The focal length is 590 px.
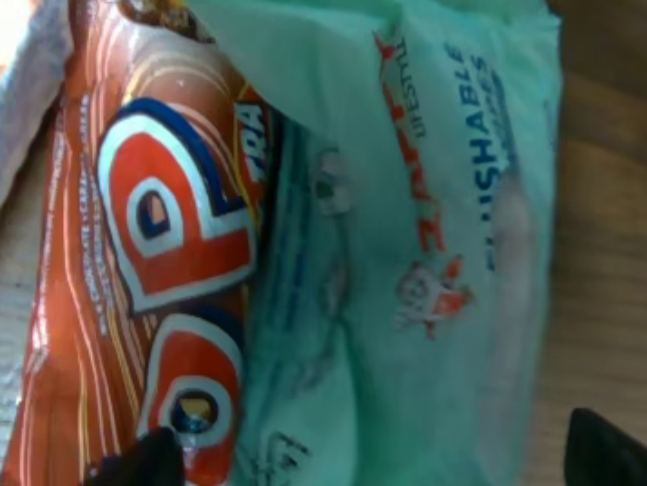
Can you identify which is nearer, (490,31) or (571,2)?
(490,31)

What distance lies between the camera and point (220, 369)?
0.090 m

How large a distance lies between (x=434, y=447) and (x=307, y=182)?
0.042 metres

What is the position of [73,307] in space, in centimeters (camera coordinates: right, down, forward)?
(-4.1, 1.1, 9.8)

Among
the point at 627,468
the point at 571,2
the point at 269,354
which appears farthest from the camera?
the point at 571,2

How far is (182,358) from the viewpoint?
8.9 cm

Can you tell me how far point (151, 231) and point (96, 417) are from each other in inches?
1.27

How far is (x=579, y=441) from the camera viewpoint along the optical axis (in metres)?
0.086

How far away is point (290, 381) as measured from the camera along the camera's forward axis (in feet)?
0.287

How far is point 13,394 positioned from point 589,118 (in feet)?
0.432

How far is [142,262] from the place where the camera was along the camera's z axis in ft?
0.300

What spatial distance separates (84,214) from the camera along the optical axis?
0.097 meters

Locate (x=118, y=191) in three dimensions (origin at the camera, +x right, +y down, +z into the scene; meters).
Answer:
(-0.031, -0.008, 0.092)

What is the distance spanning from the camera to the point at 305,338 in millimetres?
89

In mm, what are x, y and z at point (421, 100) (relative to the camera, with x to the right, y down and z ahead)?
(13, -18, 76)

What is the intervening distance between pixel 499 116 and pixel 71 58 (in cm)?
6.6

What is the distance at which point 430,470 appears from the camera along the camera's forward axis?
0.075 metres

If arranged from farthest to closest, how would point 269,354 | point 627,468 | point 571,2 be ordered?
point 571,2
point 269,354
point 627,468

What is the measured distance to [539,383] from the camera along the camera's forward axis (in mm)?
128

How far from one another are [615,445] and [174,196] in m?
0.071

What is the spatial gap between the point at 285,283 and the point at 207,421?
0.024 metres

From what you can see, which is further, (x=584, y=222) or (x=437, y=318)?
(x=584, y=222)

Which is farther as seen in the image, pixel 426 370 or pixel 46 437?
pixel 46 437
